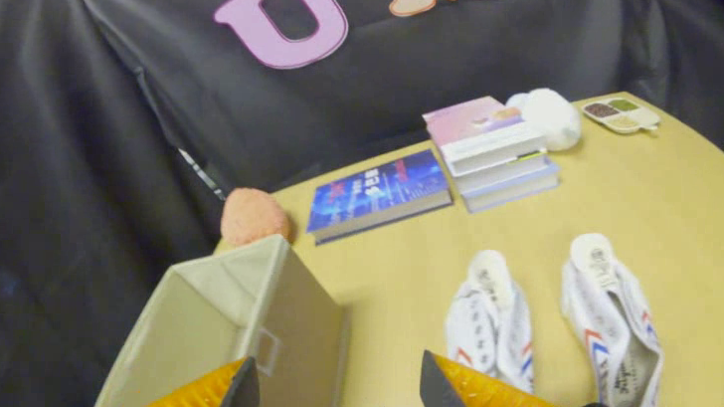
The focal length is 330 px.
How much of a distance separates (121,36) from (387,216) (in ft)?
3.195

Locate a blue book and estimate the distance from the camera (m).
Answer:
(376, 193), 0.590 m

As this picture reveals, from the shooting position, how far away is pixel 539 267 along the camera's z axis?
1.175 ft

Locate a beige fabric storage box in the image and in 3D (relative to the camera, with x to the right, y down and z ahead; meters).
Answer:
(252, 346), at (-0.083, 0.124, 0.216)

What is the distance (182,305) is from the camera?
35.7 cm

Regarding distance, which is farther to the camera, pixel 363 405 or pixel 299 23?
pixel 299 23

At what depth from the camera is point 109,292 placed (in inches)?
22.59

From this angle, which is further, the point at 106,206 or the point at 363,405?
the point at 106,206

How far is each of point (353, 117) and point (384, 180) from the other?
331mm

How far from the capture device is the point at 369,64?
771 mm

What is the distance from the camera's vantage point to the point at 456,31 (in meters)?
0.696

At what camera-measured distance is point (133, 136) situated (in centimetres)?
73.1

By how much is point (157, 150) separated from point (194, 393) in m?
0.921

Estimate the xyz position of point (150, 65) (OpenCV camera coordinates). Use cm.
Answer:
(-59.8, -49.0, 72.8)

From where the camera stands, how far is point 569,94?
0.740 meters

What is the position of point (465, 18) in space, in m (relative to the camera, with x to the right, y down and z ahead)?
(0.268, -0.544, 0.670)

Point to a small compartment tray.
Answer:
(622, 114)

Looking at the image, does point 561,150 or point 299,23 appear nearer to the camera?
point 561,150

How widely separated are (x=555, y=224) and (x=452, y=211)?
17.0 centimetres

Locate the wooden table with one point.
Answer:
(650,196)

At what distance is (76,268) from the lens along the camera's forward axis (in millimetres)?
512

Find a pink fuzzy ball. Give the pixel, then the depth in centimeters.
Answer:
(255, 215), 61.1 centimeters
